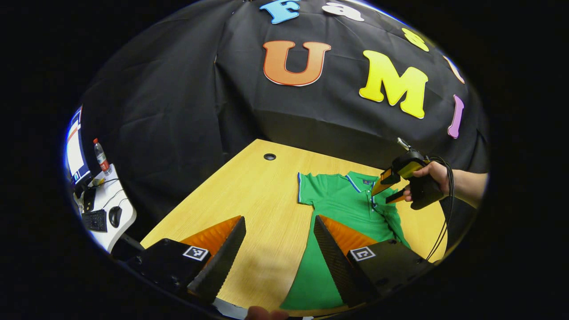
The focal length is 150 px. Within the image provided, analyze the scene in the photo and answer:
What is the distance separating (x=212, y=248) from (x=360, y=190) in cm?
50.0

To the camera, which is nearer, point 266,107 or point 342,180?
point 342,180

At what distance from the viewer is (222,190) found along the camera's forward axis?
0.385 meters

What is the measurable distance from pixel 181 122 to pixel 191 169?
27.6 centimetres

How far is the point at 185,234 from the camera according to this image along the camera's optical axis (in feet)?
0.760

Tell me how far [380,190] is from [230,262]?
0.388 meters

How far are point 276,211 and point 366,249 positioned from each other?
30.7 cm

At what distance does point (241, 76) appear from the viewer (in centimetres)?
51.6

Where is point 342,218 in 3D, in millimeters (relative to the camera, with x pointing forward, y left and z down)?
(337, -160, 170)

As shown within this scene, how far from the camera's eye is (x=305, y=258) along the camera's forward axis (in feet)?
0.772

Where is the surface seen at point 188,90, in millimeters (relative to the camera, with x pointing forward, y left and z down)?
(429, 404, -348)

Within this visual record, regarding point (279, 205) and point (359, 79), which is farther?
point (359, 79)

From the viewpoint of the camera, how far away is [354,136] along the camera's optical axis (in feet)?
1.853

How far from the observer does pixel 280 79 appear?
52.5 centimetres

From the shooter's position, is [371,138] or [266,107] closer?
[371,138]

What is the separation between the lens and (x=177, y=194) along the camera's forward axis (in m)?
0.591

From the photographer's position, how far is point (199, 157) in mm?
631

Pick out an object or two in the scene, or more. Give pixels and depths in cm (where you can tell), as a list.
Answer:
- shirt (346,209): 36.8 cm
- bare table (249,199): 37.5 cm
- bottle (101,157)
- side desk (102,209)
